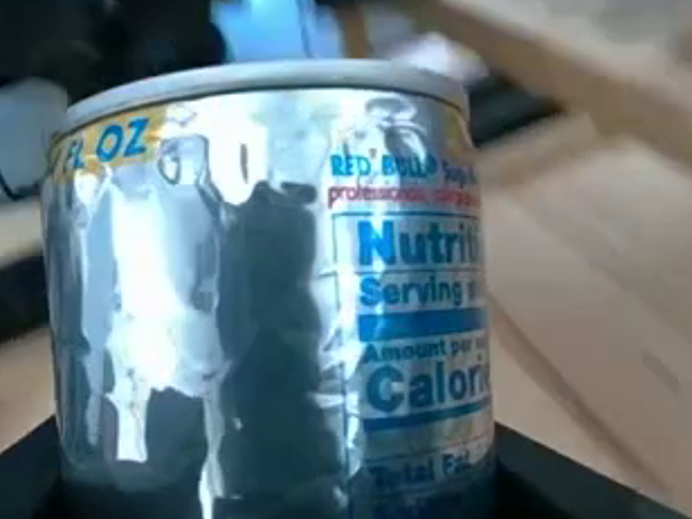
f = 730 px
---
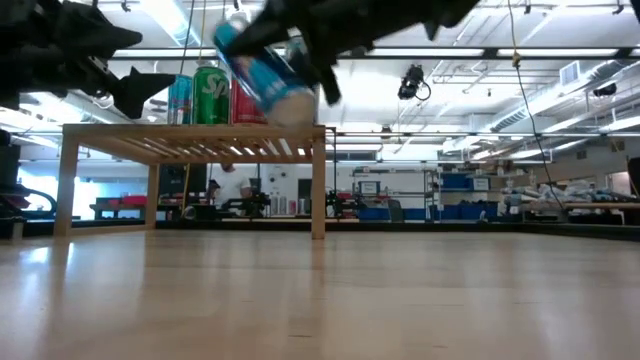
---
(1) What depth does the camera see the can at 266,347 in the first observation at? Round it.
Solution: The depth is 0.07 m.
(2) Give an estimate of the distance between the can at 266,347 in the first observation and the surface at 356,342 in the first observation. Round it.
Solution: Approximately 0.01 m.
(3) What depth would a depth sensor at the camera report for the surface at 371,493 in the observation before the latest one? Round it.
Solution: About 0.07 m from the camera.
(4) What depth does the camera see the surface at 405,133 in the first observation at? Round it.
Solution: Looks like 0.08 m.
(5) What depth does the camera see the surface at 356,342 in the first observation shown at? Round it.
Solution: Estimated at 0.07 m.
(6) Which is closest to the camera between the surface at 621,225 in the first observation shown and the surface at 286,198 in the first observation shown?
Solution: The surface at 286,198 in the first observation shown is closer to the camera.
